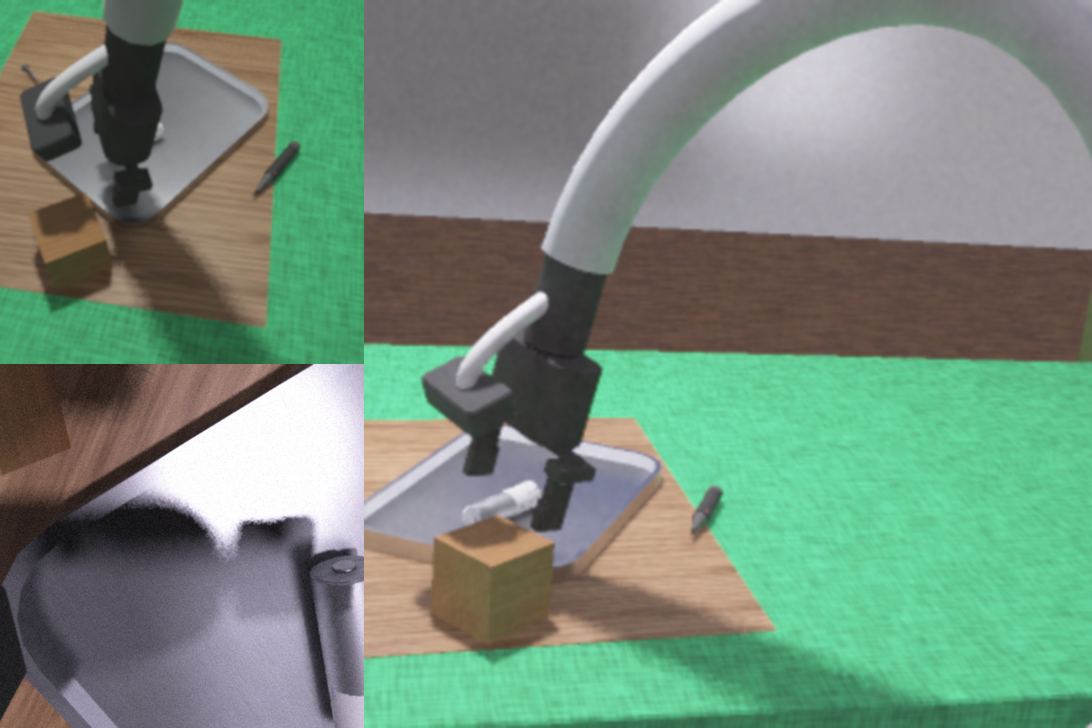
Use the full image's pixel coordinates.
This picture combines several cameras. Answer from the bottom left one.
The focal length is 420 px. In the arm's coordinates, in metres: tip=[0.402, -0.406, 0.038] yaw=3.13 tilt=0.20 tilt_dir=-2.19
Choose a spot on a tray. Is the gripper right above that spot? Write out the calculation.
Tray: pixel (241, 535)
Spot straight below the gripper: (189, 564)
Offset right in the picture ≈ 0.017 m
Offset up in the picture ≈ 0.008 m
Picture right, in the arm's axes = (cos(yaw), sin(yaw)) = (cos(3.13), sin(3.13)) = (-1.000, 0.012)
Picture up, in the arm's axes = (-sin(yaw), cos(yaw)) = (-0.012, -1.000)
Move = offset right × picture right + offset up × picture up = 0.017 × (-1.000, 0.012) + 0.008 × (-0.012, -1.000) = (-0.017, -0.008) m
Target = tip + move = (0.402, -0.406) + (-0.017, -0.008) = (0.385, -0.414) m
Length of the move = √((-0.017)² + (-0.008)²) = 0.019 m
Lined up (within 0.02 m)? 0.019 < 0.02, so yes
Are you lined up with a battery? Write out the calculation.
Battery: pixel (355, 655)
Spot straight below the gripper: (189, 564)
Offset right in the picture ≈ 0.049 m
Offset up in the picture ≈ -0.023 m
Picture right, in the arm's axes = (cos(yaw), sin(yaw)) = (cos(3.13), sin(3.13)) = (-1.000, 0.012)
Picture up, in the arm's axes = (-sin(yaw), cos(yaw)) = (-0.012, -1.000)
Move = offset right × picture right + offset up × picture up = 0.049 × (-1.000, 0.012) + (-0.023) × (-0.012, -1.000) = (-0.049, 0.024) m
Target = tip + move = (0.402, -0.406) + (-0.049, 0.024) = (0.353, -0.382) m
Length of the move = √((-0.049)² + 0.024²) = 0.055 m
Lined up (within 0.02 m)? 0.055 ≥ 0.02, so no
